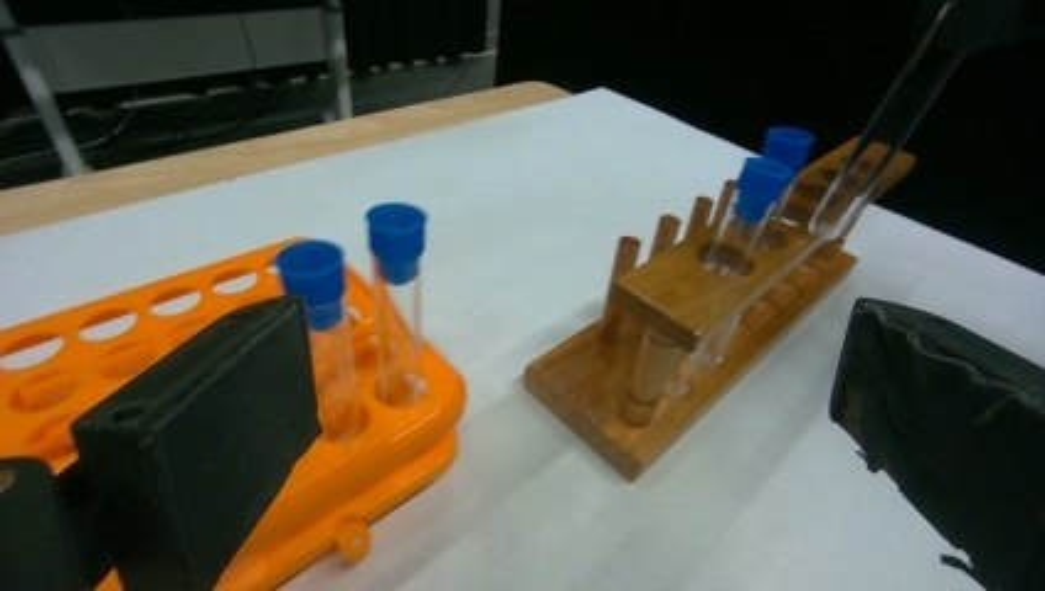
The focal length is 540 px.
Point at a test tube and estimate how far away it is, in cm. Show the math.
Position in the image: (398, 220)
Opposite edges: (373, 304), (420, 304)
Apparent size = 420 - 373 = 47 px
True size ≈ 1.4 cm
Depth = focal length * true size / apparent size = 540 * 1.4 / 47 = 16.1 cm
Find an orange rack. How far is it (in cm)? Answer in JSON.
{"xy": [75, 353], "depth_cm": 18.3}
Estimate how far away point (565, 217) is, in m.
0.378
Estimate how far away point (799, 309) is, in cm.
30.3
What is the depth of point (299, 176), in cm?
38.4
